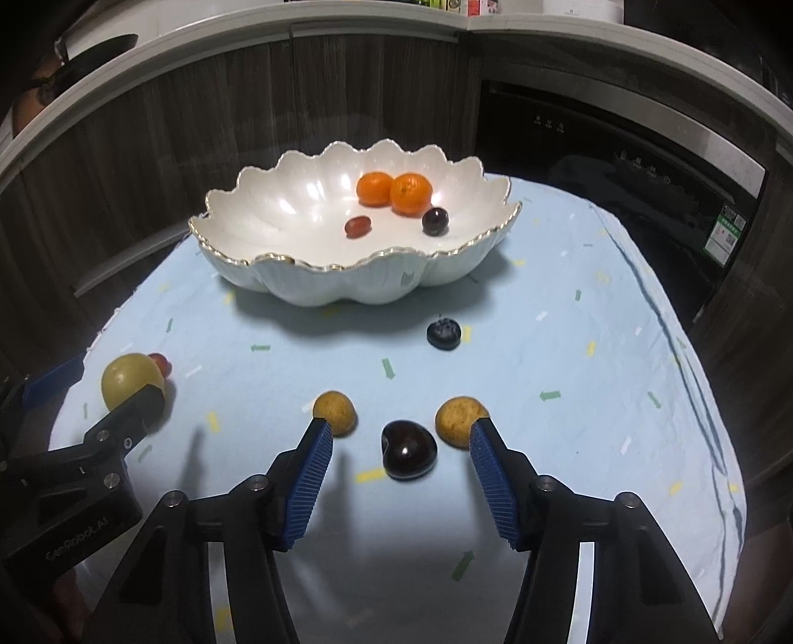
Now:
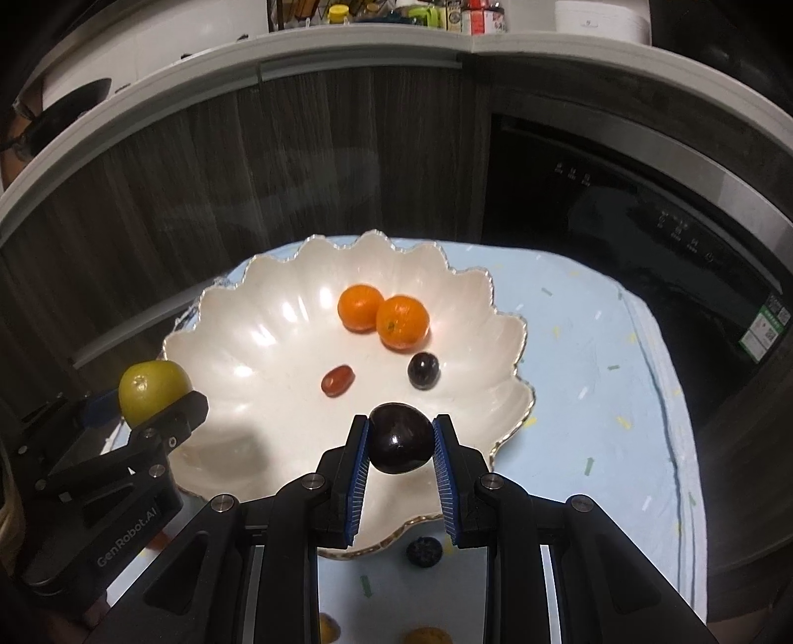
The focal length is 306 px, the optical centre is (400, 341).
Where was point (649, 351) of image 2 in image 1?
[619, 242]
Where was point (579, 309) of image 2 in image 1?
[555, 212]
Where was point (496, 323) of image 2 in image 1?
[486, 188]
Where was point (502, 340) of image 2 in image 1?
[492, 193]
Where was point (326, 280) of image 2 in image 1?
[345, 171]
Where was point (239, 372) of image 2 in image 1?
[267, 230]
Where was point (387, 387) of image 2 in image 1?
[401, 235]
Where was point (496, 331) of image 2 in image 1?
[487, 190]
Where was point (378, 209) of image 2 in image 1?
hidden
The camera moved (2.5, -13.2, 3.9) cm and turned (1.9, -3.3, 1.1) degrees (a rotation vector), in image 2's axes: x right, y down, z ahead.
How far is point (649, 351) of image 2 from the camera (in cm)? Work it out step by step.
Same point in image 1: (619, 242)
Lens distortion: too large to triangulate
Estimated depth ≈ 24.7 cm
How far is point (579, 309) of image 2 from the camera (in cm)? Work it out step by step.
Same point in image 1: (555, 212)
Lens distortion: too large to triangulate
Estimated depth ≈ 30.3 cm
